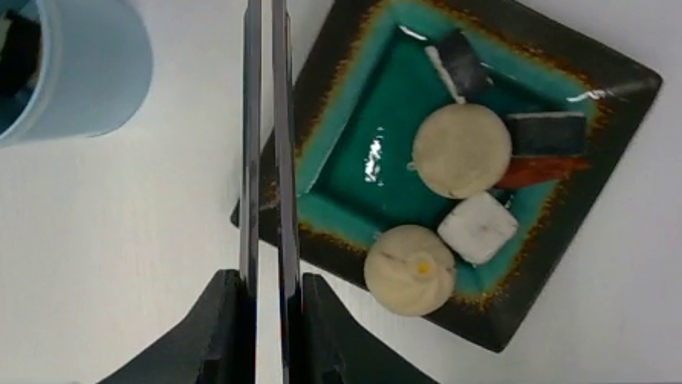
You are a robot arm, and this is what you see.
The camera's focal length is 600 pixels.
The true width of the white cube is 41 mm.
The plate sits 370 mm from the camera.
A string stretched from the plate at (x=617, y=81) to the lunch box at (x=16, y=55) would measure 373 mm.
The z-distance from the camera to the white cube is 381 mm.
